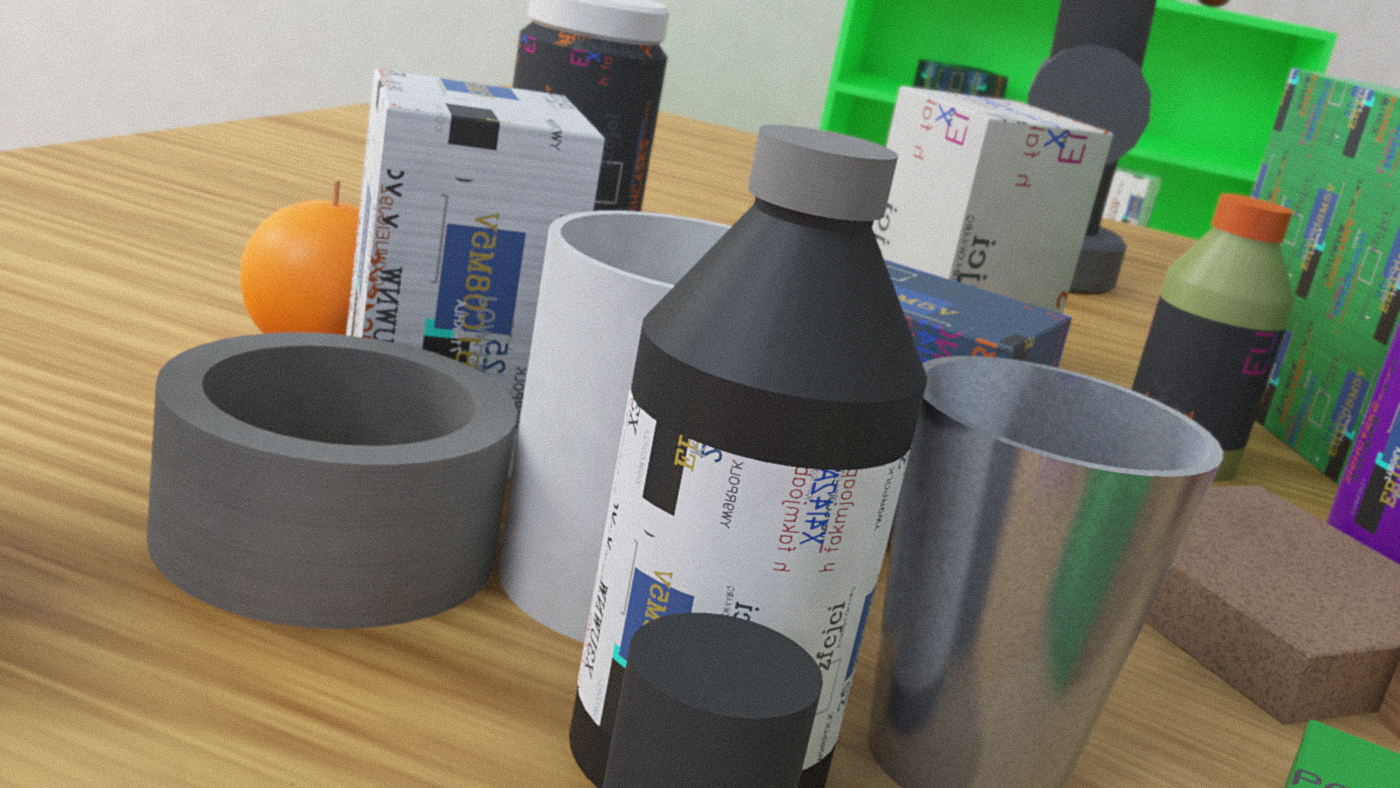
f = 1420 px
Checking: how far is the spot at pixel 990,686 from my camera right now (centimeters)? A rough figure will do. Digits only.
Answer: 33
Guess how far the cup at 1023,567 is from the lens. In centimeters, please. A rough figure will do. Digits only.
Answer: 31
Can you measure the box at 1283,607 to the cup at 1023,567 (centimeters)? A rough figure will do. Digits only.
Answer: 17
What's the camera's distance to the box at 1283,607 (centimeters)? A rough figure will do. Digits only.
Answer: 44
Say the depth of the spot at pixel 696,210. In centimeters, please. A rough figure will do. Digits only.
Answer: 95
